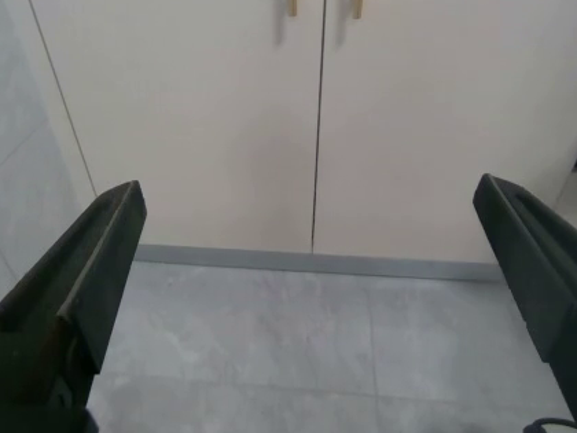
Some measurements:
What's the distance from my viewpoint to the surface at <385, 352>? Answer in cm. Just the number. 88.3
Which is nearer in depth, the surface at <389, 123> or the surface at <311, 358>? surface at <389, 123>
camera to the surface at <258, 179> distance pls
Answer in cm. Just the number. 80.4
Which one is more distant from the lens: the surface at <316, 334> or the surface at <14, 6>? surface at <316, 334>
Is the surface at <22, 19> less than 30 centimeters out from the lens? no
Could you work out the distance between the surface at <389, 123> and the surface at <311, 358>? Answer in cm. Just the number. 46.9
